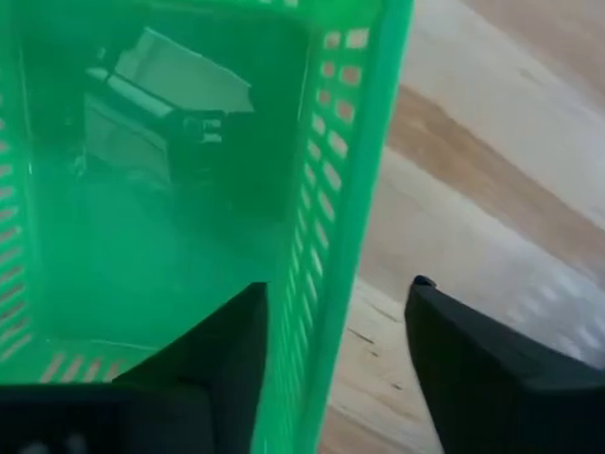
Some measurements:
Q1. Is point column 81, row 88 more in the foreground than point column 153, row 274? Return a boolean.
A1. true

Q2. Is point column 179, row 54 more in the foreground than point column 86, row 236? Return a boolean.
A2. true

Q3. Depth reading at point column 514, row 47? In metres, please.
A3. 0.120

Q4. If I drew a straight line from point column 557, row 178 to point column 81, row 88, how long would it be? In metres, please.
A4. 0.155

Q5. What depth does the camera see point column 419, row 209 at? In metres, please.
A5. 0.139

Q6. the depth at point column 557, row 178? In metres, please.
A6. 0.134

